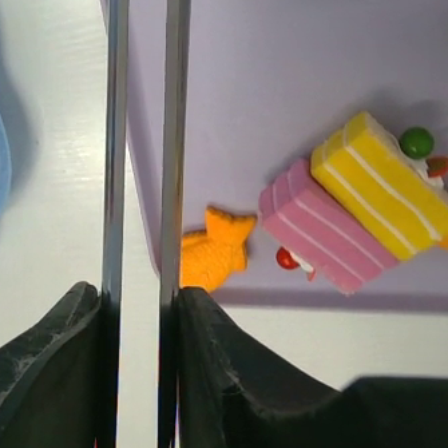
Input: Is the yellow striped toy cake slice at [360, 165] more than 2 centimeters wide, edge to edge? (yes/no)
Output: yes
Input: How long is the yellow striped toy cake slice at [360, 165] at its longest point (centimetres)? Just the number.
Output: 6.8
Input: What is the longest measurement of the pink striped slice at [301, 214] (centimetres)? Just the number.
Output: 6.8
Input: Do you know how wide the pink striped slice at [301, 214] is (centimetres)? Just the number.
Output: 3.2
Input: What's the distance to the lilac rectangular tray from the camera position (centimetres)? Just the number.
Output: 22.7
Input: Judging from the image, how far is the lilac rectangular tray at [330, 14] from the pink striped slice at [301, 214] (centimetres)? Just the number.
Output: 8.9
